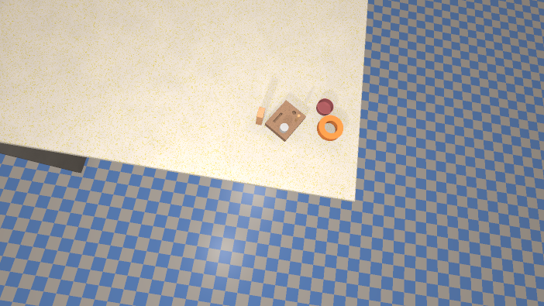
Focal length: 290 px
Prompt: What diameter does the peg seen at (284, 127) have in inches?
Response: about 0.8in

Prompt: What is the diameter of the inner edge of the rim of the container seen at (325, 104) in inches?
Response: about 1.5in

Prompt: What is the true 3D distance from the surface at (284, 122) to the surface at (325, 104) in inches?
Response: about 4.9in

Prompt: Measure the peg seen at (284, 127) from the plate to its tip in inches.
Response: about 0.7in

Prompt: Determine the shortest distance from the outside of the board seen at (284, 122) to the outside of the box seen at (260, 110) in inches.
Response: about 0.3in

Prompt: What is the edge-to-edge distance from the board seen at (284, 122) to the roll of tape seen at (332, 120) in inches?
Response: about 1.4in

